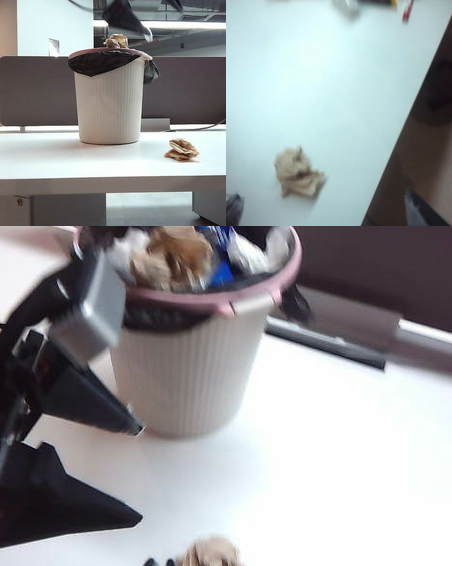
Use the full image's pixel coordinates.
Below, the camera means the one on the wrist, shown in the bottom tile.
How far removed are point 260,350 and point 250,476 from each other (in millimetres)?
258

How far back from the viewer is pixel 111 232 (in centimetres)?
51.4

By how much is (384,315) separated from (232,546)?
1.649ft

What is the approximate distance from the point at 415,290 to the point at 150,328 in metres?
0.539

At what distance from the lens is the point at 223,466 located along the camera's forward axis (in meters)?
0.587

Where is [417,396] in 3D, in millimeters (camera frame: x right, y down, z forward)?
(302, 2, 718)

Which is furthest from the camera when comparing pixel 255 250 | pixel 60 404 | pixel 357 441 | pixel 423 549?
pixel 357 441

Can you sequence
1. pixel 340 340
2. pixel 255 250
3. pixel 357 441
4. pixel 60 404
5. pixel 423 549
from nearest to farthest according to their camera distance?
pixel 60 404 < pixel 255 250 < pixel 423 549 < pixel 357 441 < pixel 340 340

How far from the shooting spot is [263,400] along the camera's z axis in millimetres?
678

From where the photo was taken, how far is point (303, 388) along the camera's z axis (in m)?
0.705

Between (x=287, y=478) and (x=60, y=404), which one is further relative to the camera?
(x=287, y=478)

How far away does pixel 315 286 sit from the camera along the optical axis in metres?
0.832

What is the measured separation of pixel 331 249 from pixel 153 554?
57.8 centimetres

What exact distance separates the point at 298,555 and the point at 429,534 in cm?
16.7

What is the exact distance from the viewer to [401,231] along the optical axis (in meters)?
0.711

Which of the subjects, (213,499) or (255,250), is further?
(213,499)

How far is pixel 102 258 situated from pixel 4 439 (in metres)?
0.098

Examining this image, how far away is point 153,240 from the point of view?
0.401 metres

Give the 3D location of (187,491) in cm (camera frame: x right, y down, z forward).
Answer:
(-5.0, 12.1, 55.5)

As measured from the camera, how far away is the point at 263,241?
52.3 cm

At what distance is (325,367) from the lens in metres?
0.745

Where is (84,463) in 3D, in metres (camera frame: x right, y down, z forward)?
(-0.186, 0.089, 0.567)

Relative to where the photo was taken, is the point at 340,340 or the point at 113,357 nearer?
the point at 113,357
